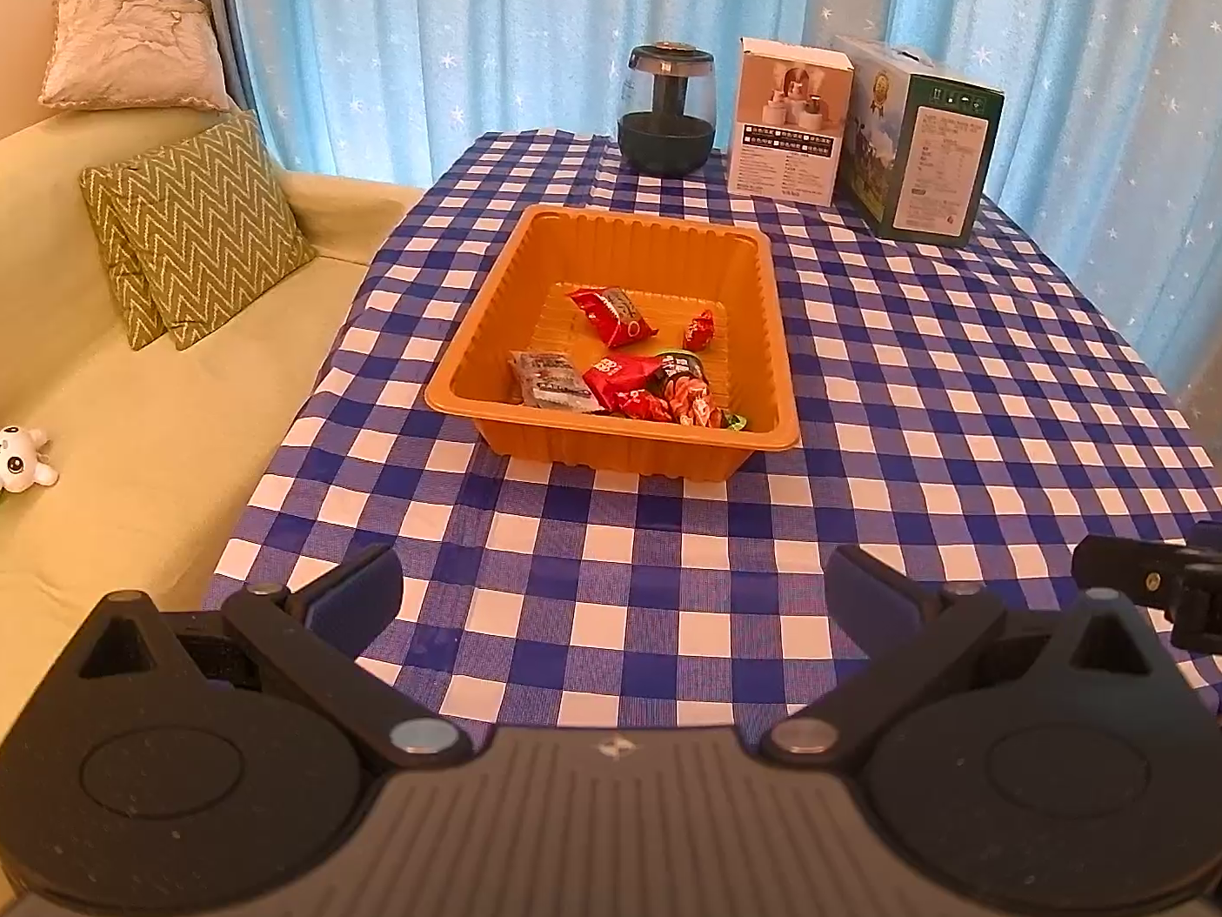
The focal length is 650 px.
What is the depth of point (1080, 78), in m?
0.76
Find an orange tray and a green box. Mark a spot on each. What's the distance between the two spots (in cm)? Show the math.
Orange tray: pixel (677, 267), depth ~ 56.6 cm
Green box: pixel (919, 130), depth ~ 61.6 cm
Gap in the image plane ~ 33.1 cm
Depth gap = 61.6 - 56.6 = 5.0 cm
Total distance = sqrt(gap in the image plane**2 + depth gap**2) = sqrt(33.1**2 + 5.0**2) = 33.5 cm
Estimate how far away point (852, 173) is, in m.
0.77
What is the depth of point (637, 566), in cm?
36.2
